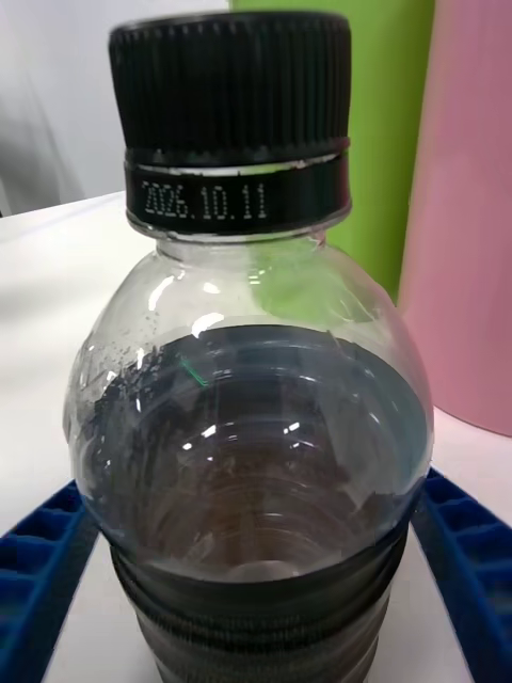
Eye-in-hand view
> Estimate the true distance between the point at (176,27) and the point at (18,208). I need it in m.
2.225 m
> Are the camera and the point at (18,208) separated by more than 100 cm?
Yes
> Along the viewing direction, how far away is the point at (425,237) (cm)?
22.7 cm
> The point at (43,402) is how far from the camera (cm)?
27.8 cm
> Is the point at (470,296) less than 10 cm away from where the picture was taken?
No
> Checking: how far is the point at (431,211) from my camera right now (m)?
0.216 m
